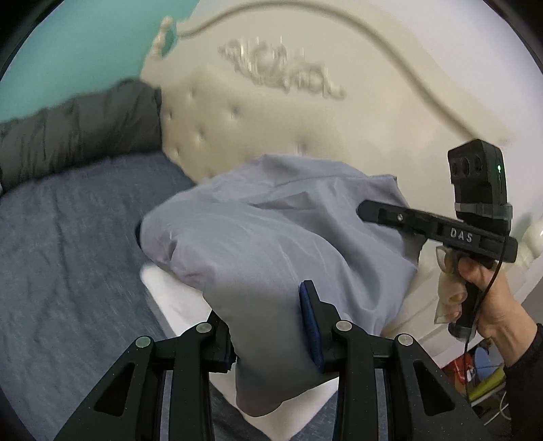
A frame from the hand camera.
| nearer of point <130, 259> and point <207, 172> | Point <130, 259>. |
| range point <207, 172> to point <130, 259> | 0.310m. |
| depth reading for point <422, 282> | 0.315m. |
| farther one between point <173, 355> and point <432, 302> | Point <432, 302>. |
